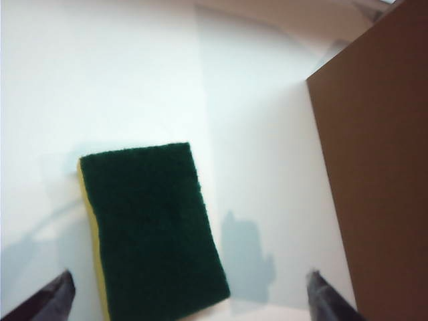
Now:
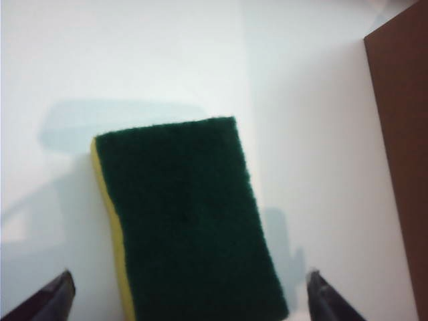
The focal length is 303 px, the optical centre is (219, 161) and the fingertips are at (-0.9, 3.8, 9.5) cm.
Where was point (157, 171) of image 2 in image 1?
[127, 183]
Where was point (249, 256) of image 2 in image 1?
[198, 249]
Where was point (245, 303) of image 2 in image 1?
[194, 285]
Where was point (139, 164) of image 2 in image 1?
[113, 178]
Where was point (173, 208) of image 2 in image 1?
[139, 212]
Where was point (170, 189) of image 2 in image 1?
[137, 197]
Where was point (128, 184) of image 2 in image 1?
[104, 193]
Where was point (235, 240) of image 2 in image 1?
[188, 236]
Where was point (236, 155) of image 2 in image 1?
[190, 171]
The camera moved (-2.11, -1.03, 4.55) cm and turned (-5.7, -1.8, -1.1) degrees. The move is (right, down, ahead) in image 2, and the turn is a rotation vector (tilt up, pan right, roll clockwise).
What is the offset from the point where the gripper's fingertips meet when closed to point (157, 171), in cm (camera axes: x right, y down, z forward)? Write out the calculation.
Match in image 1: (127, 183)
Lens distortion: small
Without the rotation = (127, 183) rotated by (5.7, 1.8, 1.1) degrees = (137, 151)
Shift in x = 137 − 157 = -20 px
Pixels from centre = 137 − 219 = -82 px
Depth = (focal length × move right − pixels from centre × move ahead) ÷ shift = (303 × (-2.11) − (-82) × 4.55) ÷ (-20) = (-639.33 − (-373.1)) ÷ (-20) = -266.23 ÷ (-20) = 13.3 cm
Right of the camera = (x − centre x) × depth ÷ focal length = (157 − 219) × 13.3 ÷ 303 = -2.7 cm
Down from the camera = (y − centre y) × depth ÷ focal length = (171 − 161) × 13.3 ÷ 303 = 0.4 cm
From the fingertips = (right, down, depth) − fingertips = (-2.7, 0.4, 13.3) − (-0.9, 3.8, 9.5) = (-1.8, -3.4, 3.8) cm
Between the fingers? no
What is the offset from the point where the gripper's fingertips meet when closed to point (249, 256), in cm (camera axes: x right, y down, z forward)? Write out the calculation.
Match in image 1: (198, 249)
Lens distortion: small
Without the rotation = (198, 249) rotated by (5.7, 1.8, 1.1) degrees = (207, 217)
Shift in x = 207 − 249 = -42 px
Pixels from centre = 207 − 219 = -12 px
Depth = (focal length × move right − pixels from centre × move ahead) ÷ shift = (303 × (-2.11) − (-12) × 4.55) ÷ (-42) = (-639.33 − (-54.6)) ÷ (-42) = -584.73 ÷ (-42) = 13.9 cm
Right of the camera = (x − centre x) × depth ÷ focal length = (249 − 219) × 13.9 ÷ 303 = 1.4 cm
Down from the camera = (y − centre y) × depth ÷ focal length = (256 − 161) × 13.9 ÷ 303 = 4.4 cm
From the fingertips = (right, down, depth) − fingertips = (1.4, 4.4, 13.9) − (-0.9, 3.8, 9.5) = (2.3, 0.6, 4.4) cm
Between the fingers? no
